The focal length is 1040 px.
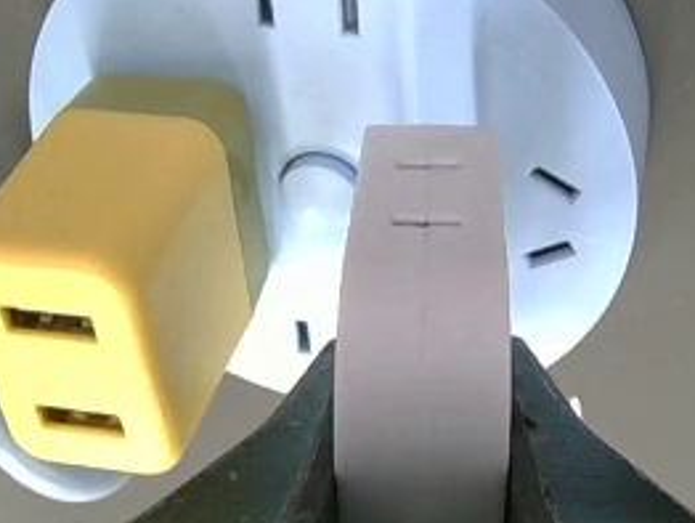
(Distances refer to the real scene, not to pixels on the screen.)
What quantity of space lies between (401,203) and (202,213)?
0.043 m

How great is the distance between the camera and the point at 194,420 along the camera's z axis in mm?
153

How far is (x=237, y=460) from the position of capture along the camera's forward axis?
10.1 centimetres

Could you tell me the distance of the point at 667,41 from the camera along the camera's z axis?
0.165 meters

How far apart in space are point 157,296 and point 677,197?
0.321 feet

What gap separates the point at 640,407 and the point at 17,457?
12.6cm

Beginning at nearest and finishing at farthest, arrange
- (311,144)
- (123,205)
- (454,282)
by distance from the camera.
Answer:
(454,282), (123,205), (311,144)

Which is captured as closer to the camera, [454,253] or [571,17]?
[454,253]

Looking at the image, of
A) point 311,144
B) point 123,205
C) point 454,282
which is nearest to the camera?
point 454,282

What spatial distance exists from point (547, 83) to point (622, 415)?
10.5cm

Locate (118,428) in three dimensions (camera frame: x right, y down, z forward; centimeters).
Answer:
(-3.1, 2.3, 14.9)

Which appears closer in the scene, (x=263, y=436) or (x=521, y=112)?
(x=263, y=436)

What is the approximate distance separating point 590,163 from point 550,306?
2.9 cm

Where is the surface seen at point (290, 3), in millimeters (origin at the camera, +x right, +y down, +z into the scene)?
(-8, -37, 148)

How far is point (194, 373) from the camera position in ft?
0.497

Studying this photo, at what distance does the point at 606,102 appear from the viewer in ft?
0.472

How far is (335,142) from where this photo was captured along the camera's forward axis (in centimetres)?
16.2

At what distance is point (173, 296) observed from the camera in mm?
141

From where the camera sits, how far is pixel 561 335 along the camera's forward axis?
174 millimetres

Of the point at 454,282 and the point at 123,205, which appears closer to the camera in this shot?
the point at 454,282

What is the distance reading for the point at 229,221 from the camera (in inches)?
6.24

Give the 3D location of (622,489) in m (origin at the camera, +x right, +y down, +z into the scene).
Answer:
(0.024, 0.020, 0.088)
